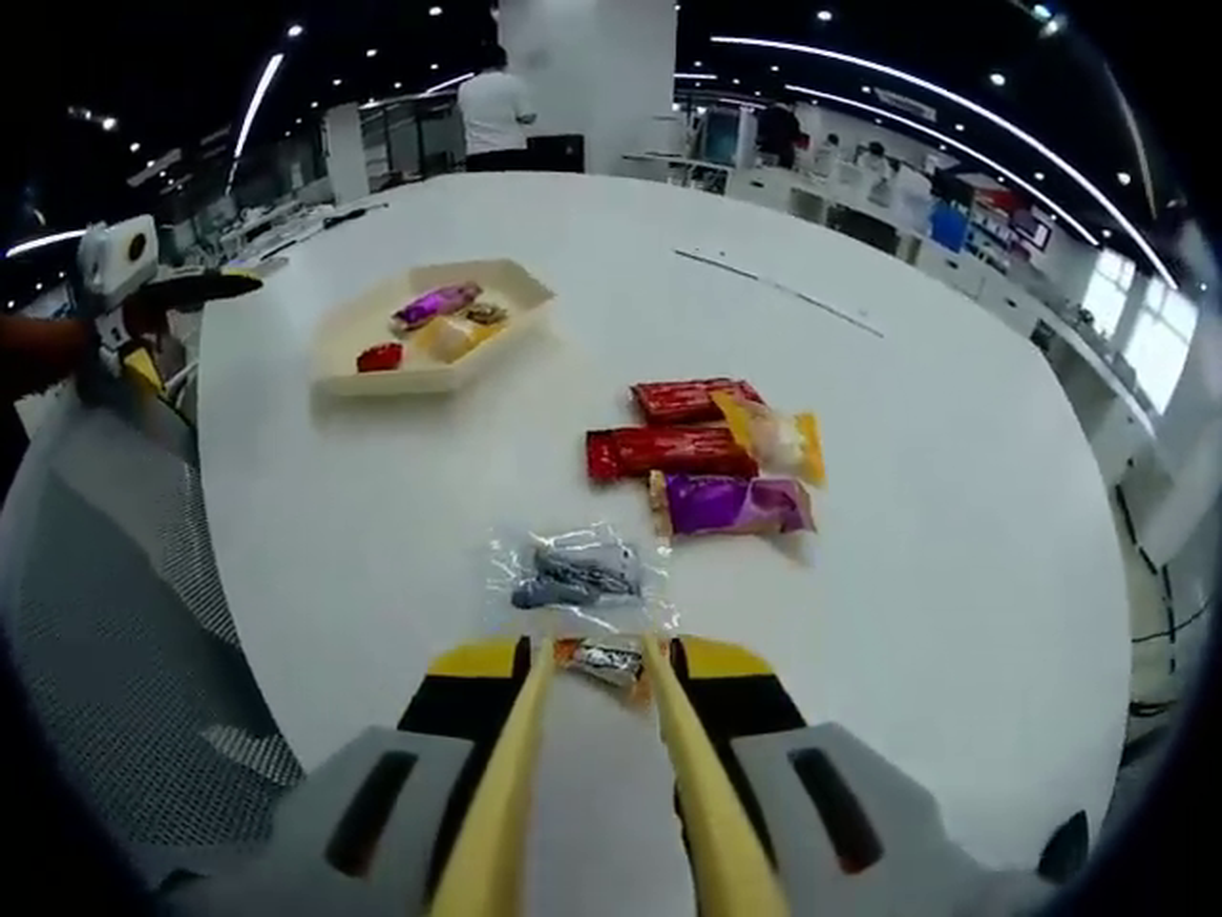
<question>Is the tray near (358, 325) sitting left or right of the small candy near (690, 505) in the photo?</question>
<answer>left</answer>
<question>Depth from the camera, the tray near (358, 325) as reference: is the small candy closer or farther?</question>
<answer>closer</answer>
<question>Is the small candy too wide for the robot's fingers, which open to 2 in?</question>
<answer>no</answer>
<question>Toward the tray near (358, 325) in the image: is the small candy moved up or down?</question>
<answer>up</answer>
